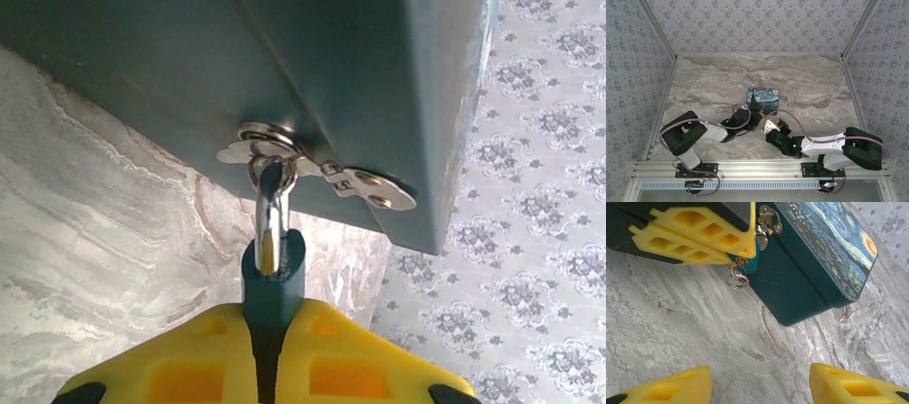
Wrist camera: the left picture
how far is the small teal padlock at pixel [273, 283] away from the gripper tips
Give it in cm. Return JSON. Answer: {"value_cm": 1.9}
